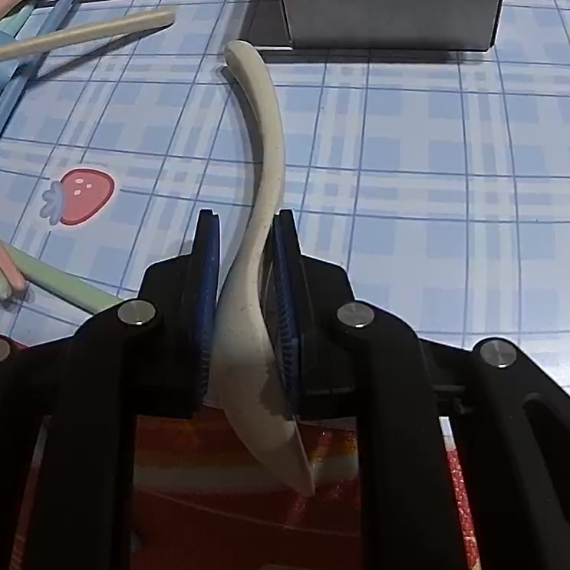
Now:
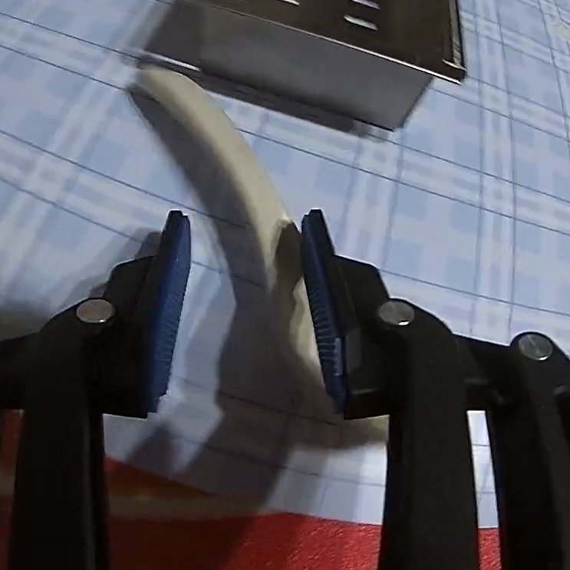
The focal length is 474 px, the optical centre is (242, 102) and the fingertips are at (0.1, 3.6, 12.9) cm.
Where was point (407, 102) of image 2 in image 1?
[489, 20]
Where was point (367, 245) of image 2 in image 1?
[493, 156]
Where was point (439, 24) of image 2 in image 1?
out of view
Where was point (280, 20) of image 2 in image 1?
out of view
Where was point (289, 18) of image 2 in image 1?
out of view
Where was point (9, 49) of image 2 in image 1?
[111, 81]
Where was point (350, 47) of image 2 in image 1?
out of view
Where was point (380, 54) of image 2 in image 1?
out of view
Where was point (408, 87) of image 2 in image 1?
[485, 3]
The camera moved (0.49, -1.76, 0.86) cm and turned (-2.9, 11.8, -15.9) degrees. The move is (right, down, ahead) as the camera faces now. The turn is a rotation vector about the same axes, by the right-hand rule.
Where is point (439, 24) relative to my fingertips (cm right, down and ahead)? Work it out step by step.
Same point in image 1: out of view, so can't triangulate
Estimated depth ≈ 15.8 cm
Right of the camera ≈ 7.1 cm
Down from the camera ≈ -2.8 cm
Offset = (right, down, depth) - fingertips = (7.1, -2.8, 15.8) - (0.1, 3.6, 12.9) = (7.0, -6.4, 2.9) cm
Between the fingers? no
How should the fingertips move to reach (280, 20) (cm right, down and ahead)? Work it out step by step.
Same point in image 1: out of view, so can't triangulate
Estimated depth ≈ 14.4 cm
Right of the camera = (x - centre x) · depth / focal length = (280 - 242) · 14.4 / 474 = 1.2 cm
Down from the camera = (y - centre y) · depth / focal length = (20 - 102) · 14.4 / 474 = -2.5 cm
Offset = (right, down, depth) - fingertips = (1.2, -2.5, 14.4) - (0.1, 3.6, 12.9) = (1.1, -6.1, 1.5) cm
Between the fingers? no
